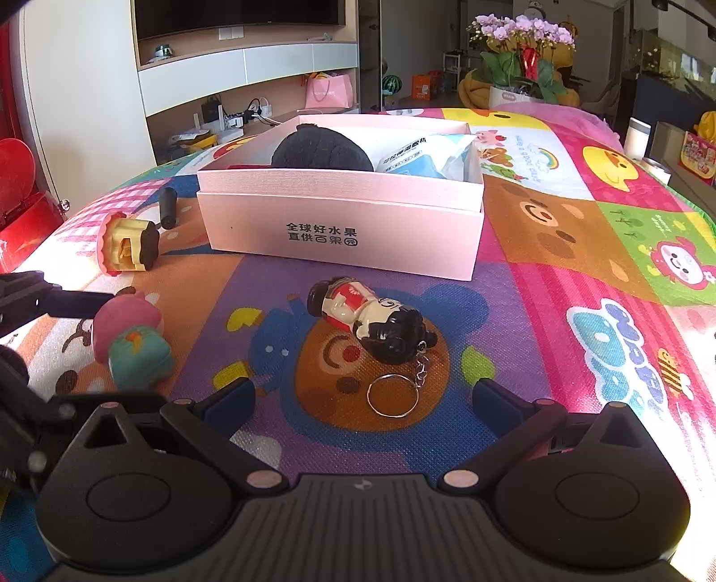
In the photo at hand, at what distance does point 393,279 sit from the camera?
0.214 metres

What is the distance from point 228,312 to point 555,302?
0.692ft

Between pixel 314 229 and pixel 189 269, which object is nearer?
pixel 314 229

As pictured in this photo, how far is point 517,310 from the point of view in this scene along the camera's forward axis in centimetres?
19.0

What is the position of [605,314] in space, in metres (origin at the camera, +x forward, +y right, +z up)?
(0.193, 0.173, -0.009)

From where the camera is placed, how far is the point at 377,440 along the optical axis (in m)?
0.135

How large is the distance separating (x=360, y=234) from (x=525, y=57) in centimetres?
119.8

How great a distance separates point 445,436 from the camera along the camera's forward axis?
0.443ft

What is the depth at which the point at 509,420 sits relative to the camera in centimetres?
9.5

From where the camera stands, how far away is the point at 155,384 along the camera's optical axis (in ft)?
0.498

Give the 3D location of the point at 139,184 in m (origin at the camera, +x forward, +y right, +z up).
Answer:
(0.390, -0.330, 0.174)

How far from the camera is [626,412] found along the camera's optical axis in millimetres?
68

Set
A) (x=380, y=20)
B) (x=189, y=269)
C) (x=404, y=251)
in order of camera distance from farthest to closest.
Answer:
(x=380, y=20) > (x=189, y=269) > (x=404, y=251)

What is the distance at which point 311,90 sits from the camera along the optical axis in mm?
1941

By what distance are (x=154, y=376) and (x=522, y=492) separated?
0.168 meters

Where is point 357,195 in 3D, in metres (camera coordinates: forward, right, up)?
(0.190, -0.004, 0.063)

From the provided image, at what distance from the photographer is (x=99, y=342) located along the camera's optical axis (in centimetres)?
13.9

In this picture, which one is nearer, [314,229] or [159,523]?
[159,523]

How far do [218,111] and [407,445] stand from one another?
189.9 centimetres

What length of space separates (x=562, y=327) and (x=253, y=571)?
7.90 inches

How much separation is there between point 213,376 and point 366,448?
8.7 cm

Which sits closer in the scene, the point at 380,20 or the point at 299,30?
the point at 299,30

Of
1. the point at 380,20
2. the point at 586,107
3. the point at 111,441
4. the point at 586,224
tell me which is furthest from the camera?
the point at 586,107
